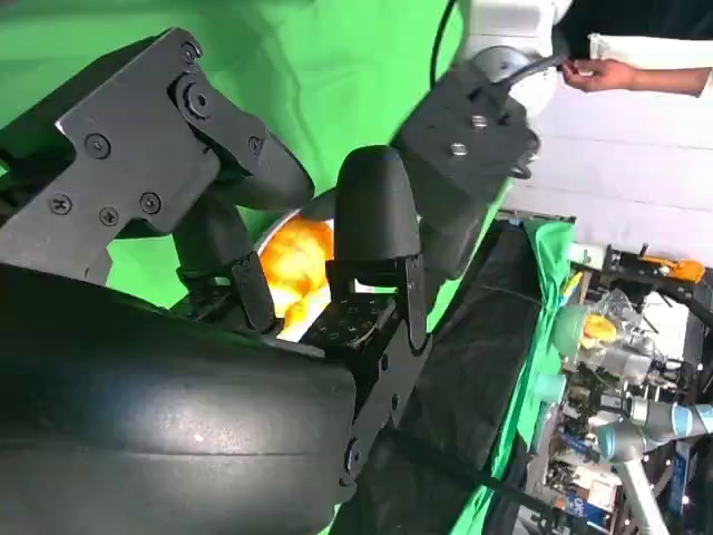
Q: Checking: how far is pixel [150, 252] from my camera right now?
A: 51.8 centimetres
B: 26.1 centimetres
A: B
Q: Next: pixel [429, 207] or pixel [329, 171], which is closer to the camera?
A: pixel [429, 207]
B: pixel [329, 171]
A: A
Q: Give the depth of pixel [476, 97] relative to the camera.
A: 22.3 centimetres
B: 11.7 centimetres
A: A
